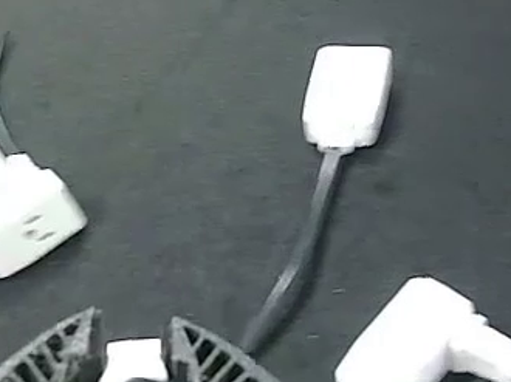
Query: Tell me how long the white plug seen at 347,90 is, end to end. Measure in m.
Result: A ruler laid along the white plug seen at 347,90 would read about 0.051 meters.
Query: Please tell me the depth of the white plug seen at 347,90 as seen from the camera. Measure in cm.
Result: In camera coordinates, the white plug seen at 347,90 has a depth of 31.6 centimeters.
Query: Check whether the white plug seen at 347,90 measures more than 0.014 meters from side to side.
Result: yep
